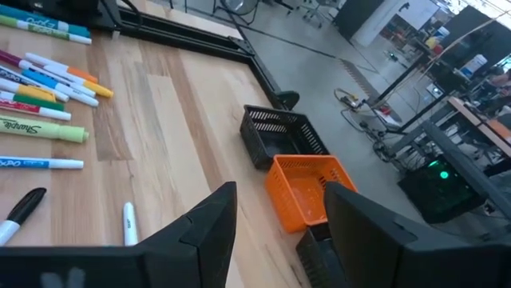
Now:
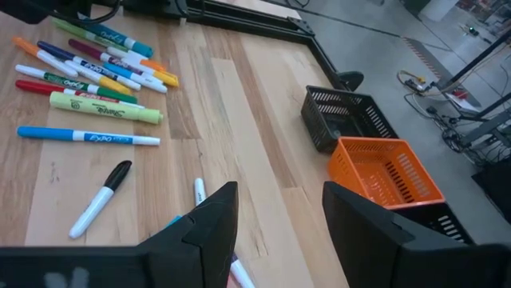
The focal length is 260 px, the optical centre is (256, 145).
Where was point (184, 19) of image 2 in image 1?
[117, 32]
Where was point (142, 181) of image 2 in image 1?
[59, 210]
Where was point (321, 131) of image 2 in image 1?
[258, 149]
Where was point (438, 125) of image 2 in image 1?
[370, 138]
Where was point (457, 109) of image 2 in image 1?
[384, 123]
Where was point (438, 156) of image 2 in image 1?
[370, 166]
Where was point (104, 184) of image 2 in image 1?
[8, 217]
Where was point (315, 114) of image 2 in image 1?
[253, 132]
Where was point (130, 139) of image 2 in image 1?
[46, 163]
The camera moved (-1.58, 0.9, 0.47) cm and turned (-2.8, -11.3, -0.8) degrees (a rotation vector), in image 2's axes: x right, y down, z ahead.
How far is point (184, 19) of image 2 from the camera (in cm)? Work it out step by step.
Match in image 1: (117, 32)
Lens distortion: small
With the camera's turn undone = (117, 32) rotated by (2.8, 11.3, 0.8) degrees = (177, 25)
Parallax in x = 177 − 184 = -7 px, too small to triangulate
Estimated depth ≈ 48.5 cm
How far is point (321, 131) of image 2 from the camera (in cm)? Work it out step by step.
Match in image 1: (258, 149)
Lens distortion: small
With the camera's turn undone = (258, 149) rotated by (2.8, 11.3, 0.8) degrees = (310, 137)
Parallax in x = 310 − 321 = -11 px
Pixels from centre = 310 − 256 = 54 px
Depth = (focal length × move right − pixels from centre × move ahead) ÷ parallax = (260 × (-1.58) − 54 × 0.47) ÷ (-11) = (-410.8 − 25.38) ÷ (-11) = -436.18 ÷ (-11) = 39.7 cm
